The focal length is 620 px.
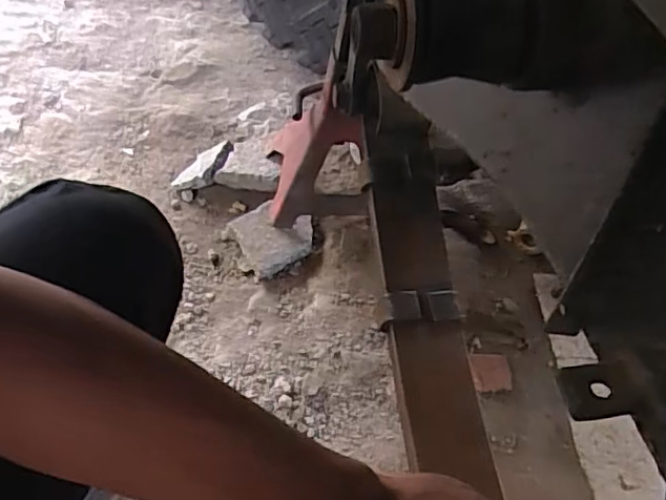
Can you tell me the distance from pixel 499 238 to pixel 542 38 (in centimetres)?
73.8

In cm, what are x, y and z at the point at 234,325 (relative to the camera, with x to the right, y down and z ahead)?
(-13.1, 10.0, 82.7)

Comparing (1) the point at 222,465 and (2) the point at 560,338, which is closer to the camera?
(1) the point at 222,465

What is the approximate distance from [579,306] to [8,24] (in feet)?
4.10

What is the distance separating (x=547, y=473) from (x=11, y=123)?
0.95 meters

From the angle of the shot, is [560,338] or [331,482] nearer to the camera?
[331,482]

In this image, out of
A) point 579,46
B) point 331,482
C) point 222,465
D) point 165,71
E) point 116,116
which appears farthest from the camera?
point 165,71

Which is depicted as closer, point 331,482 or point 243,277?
point 331,482

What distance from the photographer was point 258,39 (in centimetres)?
124.4

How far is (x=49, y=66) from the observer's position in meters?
1.10

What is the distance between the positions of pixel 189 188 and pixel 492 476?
0.66m

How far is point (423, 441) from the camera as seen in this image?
490 millimetres

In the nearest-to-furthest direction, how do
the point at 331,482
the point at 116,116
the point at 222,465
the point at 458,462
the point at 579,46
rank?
the point at 579,46 < the point at 222,465 < the point at 331,482 < the point at 458,462 < the point at 116,116

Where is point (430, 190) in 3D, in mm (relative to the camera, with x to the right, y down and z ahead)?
(87, -53, 553)

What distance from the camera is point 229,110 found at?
109.6cm

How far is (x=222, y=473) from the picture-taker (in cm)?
31.4

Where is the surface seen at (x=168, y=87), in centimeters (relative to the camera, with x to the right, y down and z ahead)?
(-30.1, -29.7, 113.1)

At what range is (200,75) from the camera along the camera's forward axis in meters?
1.16

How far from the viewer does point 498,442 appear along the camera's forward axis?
73.9 cm

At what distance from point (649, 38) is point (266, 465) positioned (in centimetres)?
26.3

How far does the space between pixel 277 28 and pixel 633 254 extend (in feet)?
3.24

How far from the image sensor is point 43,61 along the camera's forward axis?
1.11m

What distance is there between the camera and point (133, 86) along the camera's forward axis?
1.11m
